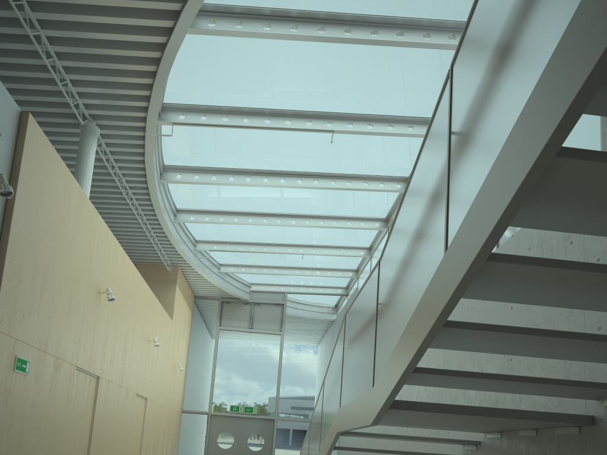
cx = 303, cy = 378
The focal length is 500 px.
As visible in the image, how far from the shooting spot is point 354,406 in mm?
4253

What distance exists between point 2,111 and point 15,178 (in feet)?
1.75

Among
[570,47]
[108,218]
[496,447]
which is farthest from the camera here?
[108,218]

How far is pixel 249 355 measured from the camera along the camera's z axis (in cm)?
1535

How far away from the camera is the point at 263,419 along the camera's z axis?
597 inches

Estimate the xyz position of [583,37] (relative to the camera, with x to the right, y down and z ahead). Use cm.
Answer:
(74, -90, 133)

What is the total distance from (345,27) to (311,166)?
3.11 meters

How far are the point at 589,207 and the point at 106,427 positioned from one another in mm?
7313

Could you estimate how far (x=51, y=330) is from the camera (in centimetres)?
552

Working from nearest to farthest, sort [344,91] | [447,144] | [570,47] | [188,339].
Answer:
[570,47] < [447,144] < [344,91] < [188,339]

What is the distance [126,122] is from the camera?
667 centimetres

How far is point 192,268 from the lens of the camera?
12.7 metres

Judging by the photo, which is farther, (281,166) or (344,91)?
(281,166)

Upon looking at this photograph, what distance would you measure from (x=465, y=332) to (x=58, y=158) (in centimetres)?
488

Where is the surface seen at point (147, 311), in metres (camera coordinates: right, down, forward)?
(-3.01, -1.28, 9.75)

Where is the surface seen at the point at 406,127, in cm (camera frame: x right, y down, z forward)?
(152, -369, 742)

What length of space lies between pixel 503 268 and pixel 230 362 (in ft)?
44.4

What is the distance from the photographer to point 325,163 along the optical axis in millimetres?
8586

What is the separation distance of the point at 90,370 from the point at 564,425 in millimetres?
5768

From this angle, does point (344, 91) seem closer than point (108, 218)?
Yes

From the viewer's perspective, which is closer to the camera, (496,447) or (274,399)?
(496,447)

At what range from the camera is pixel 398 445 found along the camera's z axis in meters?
8.51

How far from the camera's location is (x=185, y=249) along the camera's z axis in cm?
1146
